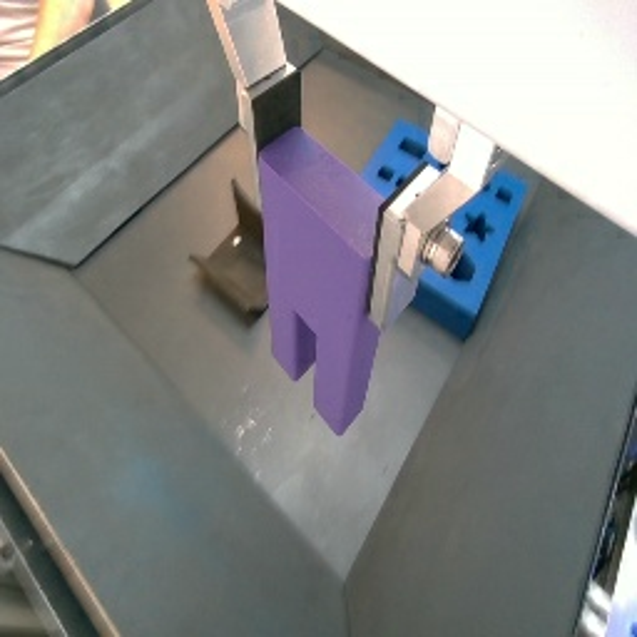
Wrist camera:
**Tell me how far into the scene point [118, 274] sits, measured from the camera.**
Estimated at 0.603 meters.

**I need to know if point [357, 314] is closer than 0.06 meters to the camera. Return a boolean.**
false

